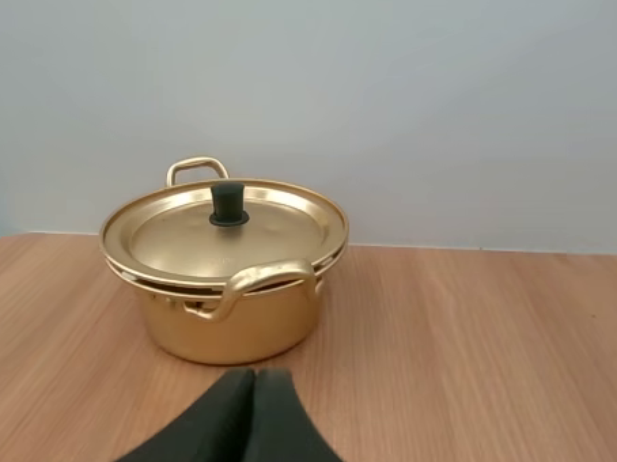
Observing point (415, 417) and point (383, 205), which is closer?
point (415, 417)

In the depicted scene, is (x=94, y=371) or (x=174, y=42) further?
(x=174, y=42)

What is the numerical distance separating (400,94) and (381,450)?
28.3cm

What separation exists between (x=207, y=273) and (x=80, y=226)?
272mm

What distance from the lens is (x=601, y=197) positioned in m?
0.467

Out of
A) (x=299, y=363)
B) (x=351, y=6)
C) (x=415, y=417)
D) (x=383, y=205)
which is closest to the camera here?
(x=415, y=417)

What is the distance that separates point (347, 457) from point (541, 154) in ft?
1.026

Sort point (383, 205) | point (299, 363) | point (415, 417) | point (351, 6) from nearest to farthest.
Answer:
point (415, 417) → point (299, 363) → point (351, 6) → point (383, 205)

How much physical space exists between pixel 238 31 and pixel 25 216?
0.283 meters

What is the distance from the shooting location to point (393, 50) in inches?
16.76

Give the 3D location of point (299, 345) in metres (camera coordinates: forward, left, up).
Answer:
(0.367, 0.006, -0.081)

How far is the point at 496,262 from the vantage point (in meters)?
0.476

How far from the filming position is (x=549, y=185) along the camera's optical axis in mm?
466

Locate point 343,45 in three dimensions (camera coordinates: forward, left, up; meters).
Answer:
(0.427, -0.028, 0.147)

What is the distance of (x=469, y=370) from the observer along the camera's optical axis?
344 millimetres

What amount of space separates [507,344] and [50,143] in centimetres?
42.4

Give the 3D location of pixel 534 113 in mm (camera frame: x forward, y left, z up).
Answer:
(438, -187, 97)

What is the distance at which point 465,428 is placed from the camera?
29.8 centimetres

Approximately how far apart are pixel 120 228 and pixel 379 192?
9.05 inches

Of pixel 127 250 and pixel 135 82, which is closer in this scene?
pixel 127 250

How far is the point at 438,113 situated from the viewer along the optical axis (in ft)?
1.461

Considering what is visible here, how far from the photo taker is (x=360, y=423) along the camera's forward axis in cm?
30.2

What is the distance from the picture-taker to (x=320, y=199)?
412 mm
